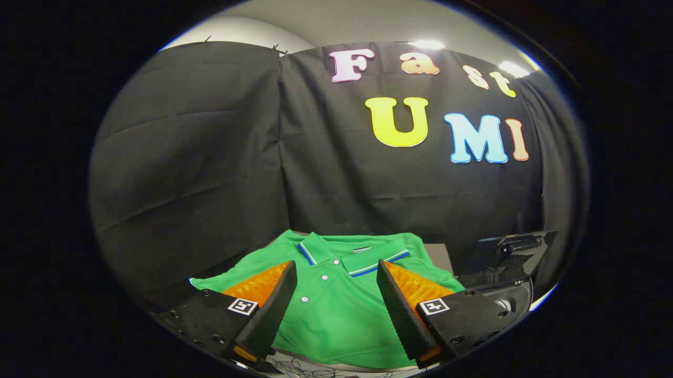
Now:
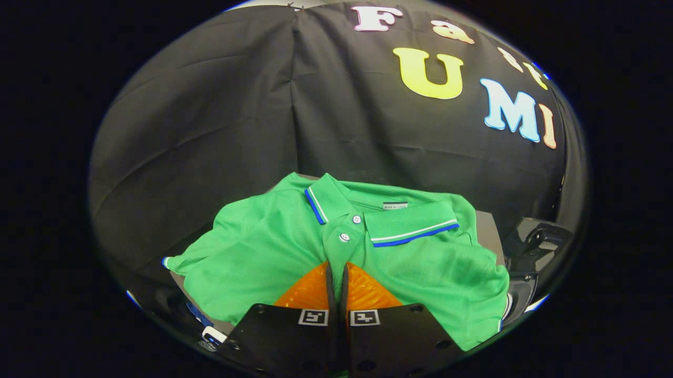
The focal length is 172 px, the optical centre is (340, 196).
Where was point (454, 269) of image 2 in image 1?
hidden
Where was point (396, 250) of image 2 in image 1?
[366, 277]
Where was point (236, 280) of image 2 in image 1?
hidden
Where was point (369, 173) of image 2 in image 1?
[353, 223]
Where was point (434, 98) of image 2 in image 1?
[403, 148]
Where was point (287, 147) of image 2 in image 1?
[279, 203]
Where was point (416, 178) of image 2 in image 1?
[395, 222]
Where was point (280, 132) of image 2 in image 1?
[272, 190]
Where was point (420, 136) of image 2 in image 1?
[394, 185]
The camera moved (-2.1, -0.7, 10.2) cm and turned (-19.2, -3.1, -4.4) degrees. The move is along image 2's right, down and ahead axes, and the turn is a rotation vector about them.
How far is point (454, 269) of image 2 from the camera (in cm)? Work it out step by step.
Match in image 1: hidden, so can't triangulate
Depth ≈ 13.1 cm
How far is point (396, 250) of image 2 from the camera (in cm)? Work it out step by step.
Match in image 1: (366, 277)
Lens distortion: too large to triangulate
Depth ≈ 17.2 cm
